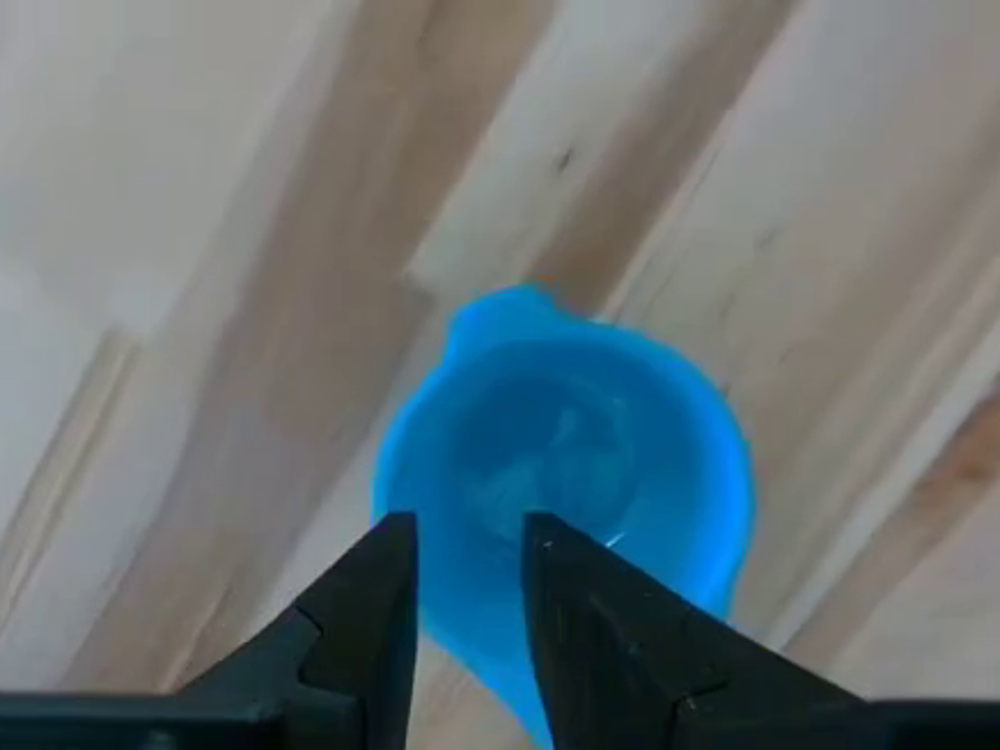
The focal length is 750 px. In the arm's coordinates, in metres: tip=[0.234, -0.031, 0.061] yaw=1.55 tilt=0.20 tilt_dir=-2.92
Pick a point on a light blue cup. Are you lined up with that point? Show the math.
Light blue cup: at (572, 478)
Spot straight below the gripper: (469, 456)
Gap right in the image ≈ 0.024 m
Gap up in the image ≈ -0.005 m
Image right, in the arm's axes = (cos(yaw), sin(yaw)) = (cos(1.55), sin(1.55)) = (0.021, 1.000)
Image up, in the arm's axes = (-sin(yaw), cos(yaw)) = (-1.000, 0.021)
Move = gap right × image right + gap up × image up = 0.024 × (0.021, 1.000) + (-0.005) × (-1.000, 0.021) = (0.006, 0.024) m
New position = tip + move = (0.234, -0.031) + (0.006, 0.024) = (0.240, -0.007) m
Length of the move = √(0.006² + 0.024²) = 0.025 m
Lined up (within 0.02 m)? 0.025 ≥ 0.02, so no
